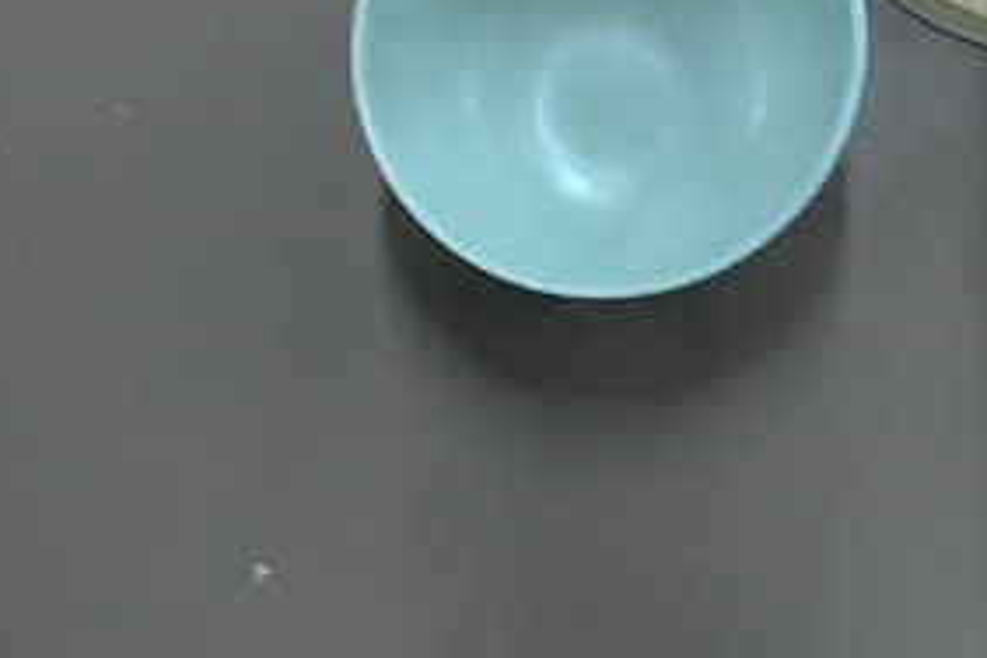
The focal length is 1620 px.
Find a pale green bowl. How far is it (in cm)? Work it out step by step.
Pixel: (610, 5)
Edges: (355, 47), (866, 47)
Size in the image = 866 - 355 = 511 px
Real size ≈ 13.4 cm
Distance from the camera = focal length · real size / size in the image = 1620 · 13.4 / 511 = 42.5 cm
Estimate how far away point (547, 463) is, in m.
0.465
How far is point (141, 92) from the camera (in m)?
0.496
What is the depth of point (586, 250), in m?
0.451
